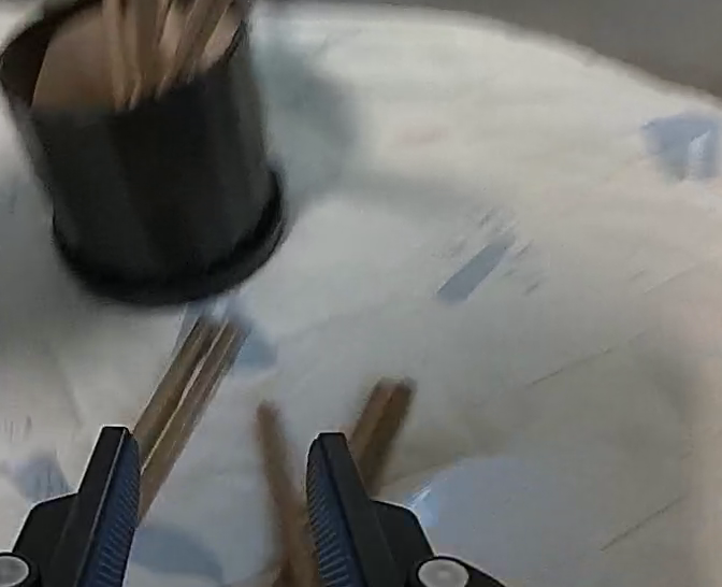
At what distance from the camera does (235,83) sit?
0.739 feet

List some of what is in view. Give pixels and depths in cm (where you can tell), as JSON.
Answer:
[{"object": "quilted cloth", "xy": [646, 229], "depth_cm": 30.7}, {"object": "black holder", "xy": [157, 165], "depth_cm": 22.2}, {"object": "loose chopsticks", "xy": [302, 562]}]

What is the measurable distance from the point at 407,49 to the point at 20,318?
0.240 metres

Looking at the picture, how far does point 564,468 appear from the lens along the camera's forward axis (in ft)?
0.794

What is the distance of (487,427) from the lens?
0.252 meters

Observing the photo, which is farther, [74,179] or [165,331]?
[165,331]

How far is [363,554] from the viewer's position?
0.084 meters

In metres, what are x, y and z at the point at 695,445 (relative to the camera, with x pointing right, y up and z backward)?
(0.142, -0.062, -0.246)

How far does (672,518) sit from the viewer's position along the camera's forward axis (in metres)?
0.228

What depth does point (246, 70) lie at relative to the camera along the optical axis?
23.1 cm

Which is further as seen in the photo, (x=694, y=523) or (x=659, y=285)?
(x=659, y=285)

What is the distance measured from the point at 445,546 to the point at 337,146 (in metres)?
0.209

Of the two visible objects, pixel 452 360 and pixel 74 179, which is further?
pixel 452 360

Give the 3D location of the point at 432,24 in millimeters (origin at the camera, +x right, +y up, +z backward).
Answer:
(43, 141, -331)

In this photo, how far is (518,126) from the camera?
0.333 metres

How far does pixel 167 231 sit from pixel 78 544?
18.6 centimetres

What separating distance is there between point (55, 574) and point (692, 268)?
0.998ft

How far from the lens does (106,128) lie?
0.201 meters
